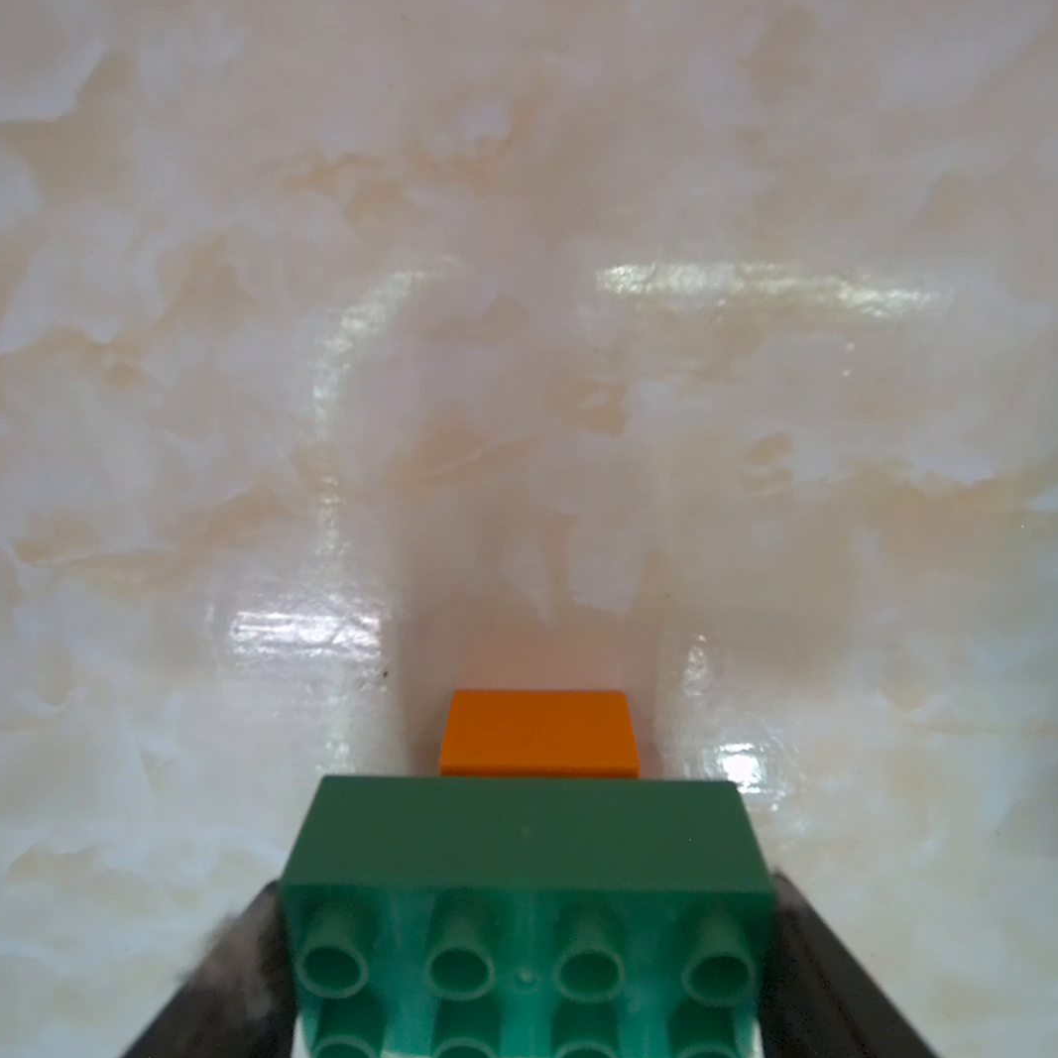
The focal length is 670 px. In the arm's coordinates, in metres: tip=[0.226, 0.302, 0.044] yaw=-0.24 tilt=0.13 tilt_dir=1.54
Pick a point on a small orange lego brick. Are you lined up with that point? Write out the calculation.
Small orange lego brick: at (562, 736)
Going straight down, the gripper lands at: (518, 926)
Offset right in the image ≈ 0.007 m
Offset up in the image ≈ 0.015 m
Image right, in the arm's axes = (cos(yaw), sin(yaw)) = (cos(-0.24), sin(-0.24)) = (0.971, -0.238)
Image up, in the arm's axes = (-sin(yaw), cos(yaw)) = (0.238, 0.971)
Move = offset right * image right + offset up * image up = 0.007 * (0.971, -0.238) + 0.015 * (0.238, 0.971) = (0.010, 0.013) m
New position = tip + move = (0.226, 0.302) + (0.010, 0.013) = (0.236, 0.315) m
Distance to move = sqrt(0.010^2 + 0.013^2) = 0.016 m
Lined up (within 0.02 m)? 0.016 < 0.02, so yes
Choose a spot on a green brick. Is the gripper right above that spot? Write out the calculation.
Green brick: at (444, 880)
Going straight down, the gripper lands at: (518, 926)
Offset right in the image ≈ -0.009 m
Offset up in the image ≈ 0.017 m
Image right, in the arm's axes = (cos(yaw), sin(yaw)) = (cos(-0.24), sin(-0.24)) = (0.971, -0.238)
Image up, in the arm's axes = (-sin(yaw), cos(yaw)) = (0.238, 0.971)
Move = offset right * image right + offset up * image up = -0.009 * (0.971, -0.238) + 0.017 * (0.238, 0.971) = (-0.005, 0.019) m
New position = tip + move = (0.226, 0.302) + (-0.005, 0.019) = (0.221, 0.321) m
Distance to move = sqrt((-0.005)^2 + 0.019^2) = 0.01965 m
Lined up (within 0.02 m)? 0.01965 < 0.02, so yes
